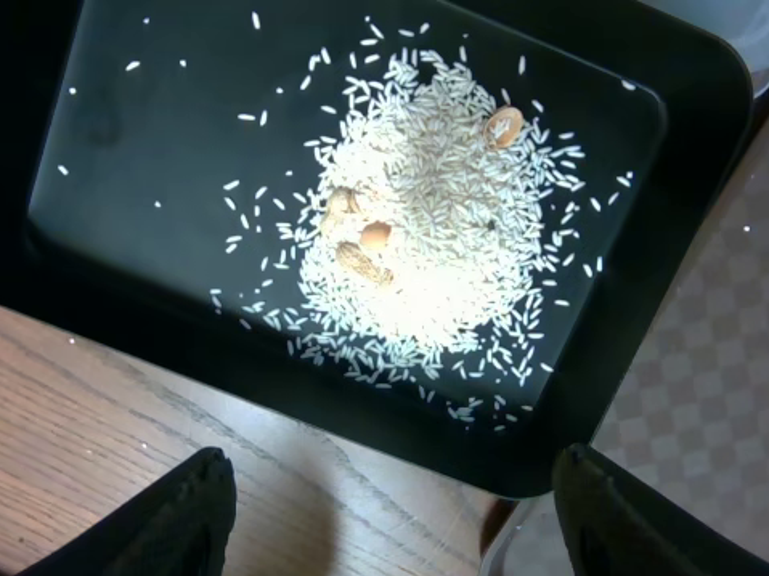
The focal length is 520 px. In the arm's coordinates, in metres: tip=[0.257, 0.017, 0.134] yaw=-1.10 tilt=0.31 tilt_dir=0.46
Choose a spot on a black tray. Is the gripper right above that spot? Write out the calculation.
Black tray: at (16, 177)
Going straight down, the gripper lands at: (386, 318)
Offset right in the picture: about -0.158 m
Offset up in the picture: about 0.060 m
Picture right, in the arm's axes = (cos(yaw), sin(yaw)) = (cos(-1.10), sin(-1.10)) = (0.454, -0.891)
Picture up, in the arm's axes = (-sin(yaw), cos(yaw)) = (0.891, 0.454)
Move = offset right * picture right + offset up * picture up = -0.158 * (0.454, -0.891) + 0.060 * (0.891, 0.454) = (-0.018, 0.168) m
New position = tip + move = (0.257, 0.017) + (-0.018, 0.168) = (0.239, 0.185) m
Length of the move = sqrt((-0.018)^2 + 0.168^2) = 0.169 m
Lined up (within 0.02 m)? 0.169 >= 0.02, so no
